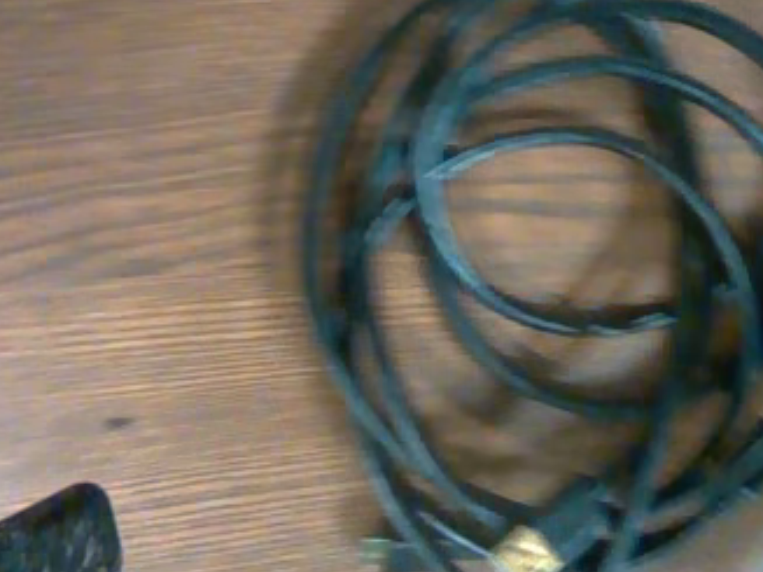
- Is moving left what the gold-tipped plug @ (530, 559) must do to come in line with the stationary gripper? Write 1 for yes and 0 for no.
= 1
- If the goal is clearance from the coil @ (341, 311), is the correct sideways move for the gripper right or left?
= right
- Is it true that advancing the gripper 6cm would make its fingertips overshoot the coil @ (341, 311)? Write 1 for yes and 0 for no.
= 0
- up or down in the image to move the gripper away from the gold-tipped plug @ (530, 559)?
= up
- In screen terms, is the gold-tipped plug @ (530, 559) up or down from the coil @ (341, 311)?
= down
